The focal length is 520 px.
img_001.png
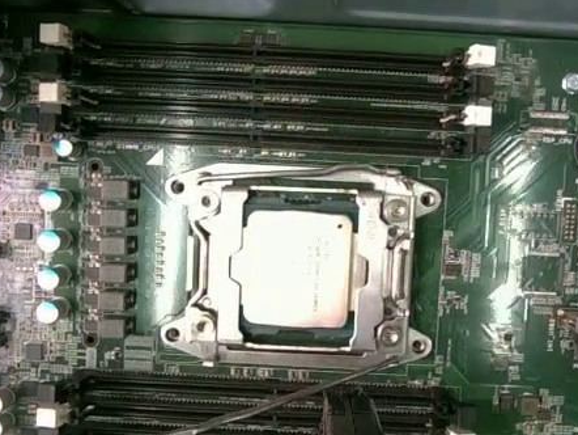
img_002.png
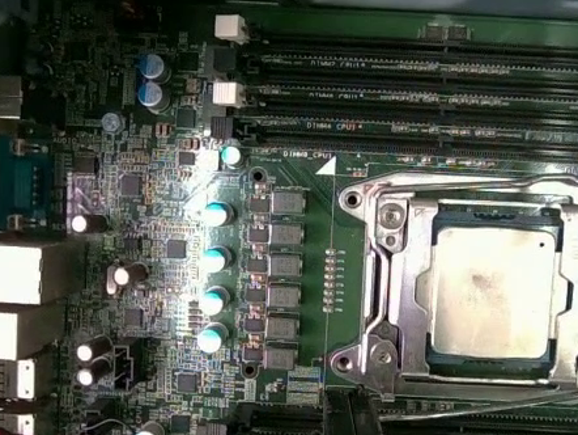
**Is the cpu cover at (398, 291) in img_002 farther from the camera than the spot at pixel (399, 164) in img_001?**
no

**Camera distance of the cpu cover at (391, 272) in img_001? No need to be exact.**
19cm

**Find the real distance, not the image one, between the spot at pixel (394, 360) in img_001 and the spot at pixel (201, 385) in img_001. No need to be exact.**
7cm

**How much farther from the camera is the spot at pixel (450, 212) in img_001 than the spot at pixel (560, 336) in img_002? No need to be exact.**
3cm

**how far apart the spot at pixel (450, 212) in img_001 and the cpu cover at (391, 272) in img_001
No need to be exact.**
3cm

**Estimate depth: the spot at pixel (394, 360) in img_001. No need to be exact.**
19cm

